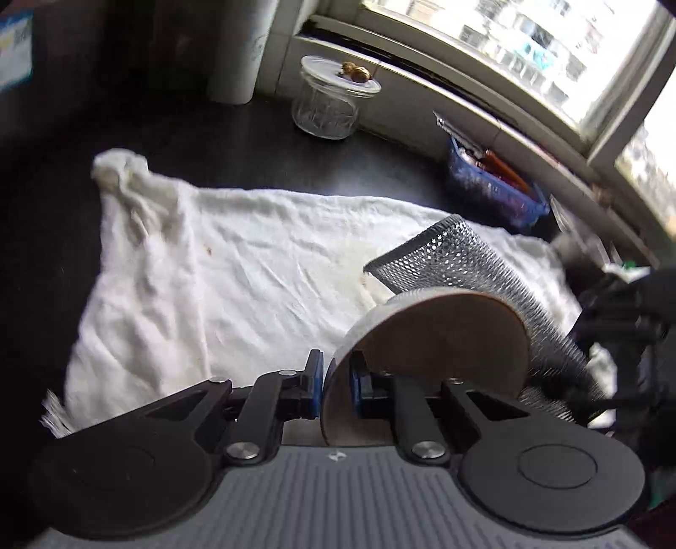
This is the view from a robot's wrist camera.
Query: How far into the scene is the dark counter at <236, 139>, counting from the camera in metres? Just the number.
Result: 0.307
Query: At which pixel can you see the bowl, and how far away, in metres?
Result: <439, 342>, 0.151 m
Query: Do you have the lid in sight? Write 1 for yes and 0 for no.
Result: 1
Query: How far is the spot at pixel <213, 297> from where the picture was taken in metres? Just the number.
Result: 0.191
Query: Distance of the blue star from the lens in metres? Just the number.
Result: Not in view.
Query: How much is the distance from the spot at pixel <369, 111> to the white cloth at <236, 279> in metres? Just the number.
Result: 0.332
